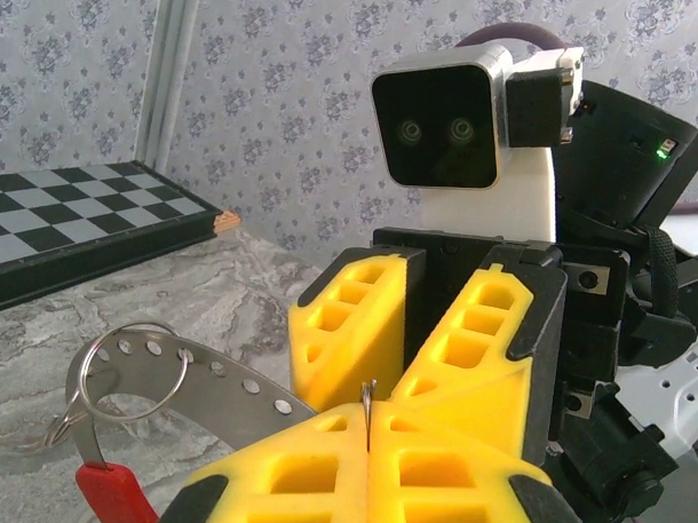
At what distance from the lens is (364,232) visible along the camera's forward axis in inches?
29.99

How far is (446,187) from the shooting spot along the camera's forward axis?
0.514 feet

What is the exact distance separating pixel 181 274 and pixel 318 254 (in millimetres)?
283

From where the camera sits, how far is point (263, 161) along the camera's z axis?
2.570 feet

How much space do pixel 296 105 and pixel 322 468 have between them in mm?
724

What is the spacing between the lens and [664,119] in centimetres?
18.1

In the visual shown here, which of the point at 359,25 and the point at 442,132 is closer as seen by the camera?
the point at 442,132

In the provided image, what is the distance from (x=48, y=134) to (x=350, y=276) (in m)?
0.69

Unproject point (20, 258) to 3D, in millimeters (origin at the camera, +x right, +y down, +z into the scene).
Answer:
(-313, -3, 430)

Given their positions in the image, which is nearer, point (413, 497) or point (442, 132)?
point (413, 497)

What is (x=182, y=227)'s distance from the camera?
606 millimetres

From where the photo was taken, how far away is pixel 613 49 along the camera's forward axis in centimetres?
56.6

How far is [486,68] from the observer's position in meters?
0.13

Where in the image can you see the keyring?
[89,395]

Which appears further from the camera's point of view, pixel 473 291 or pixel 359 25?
pixel 359 25

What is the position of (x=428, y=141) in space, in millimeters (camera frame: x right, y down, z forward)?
(27, -40, 151)

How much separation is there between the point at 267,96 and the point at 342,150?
0.511 feet

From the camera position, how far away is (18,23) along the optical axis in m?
0.55
